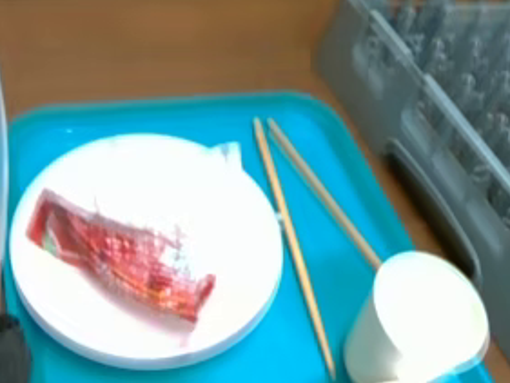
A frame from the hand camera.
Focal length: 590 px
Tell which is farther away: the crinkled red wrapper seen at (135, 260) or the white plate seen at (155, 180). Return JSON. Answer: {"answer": "white plate"}
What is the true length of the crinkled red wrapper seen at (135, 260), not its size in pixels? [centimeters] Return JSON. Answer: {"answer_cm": 12.9}
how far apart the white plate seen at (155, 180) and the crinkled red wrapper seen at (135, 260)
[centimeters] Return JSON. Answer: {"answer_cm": 8.2}
